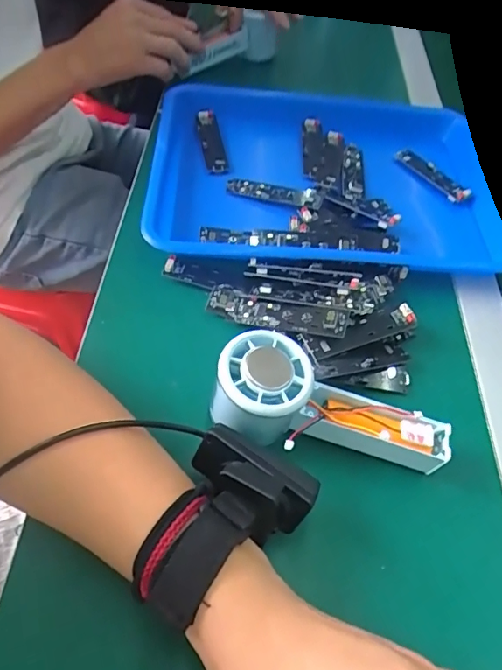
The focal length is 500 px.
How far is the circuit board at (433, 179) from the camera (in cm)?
52.7
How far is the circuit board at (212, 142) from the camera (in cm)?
52.8
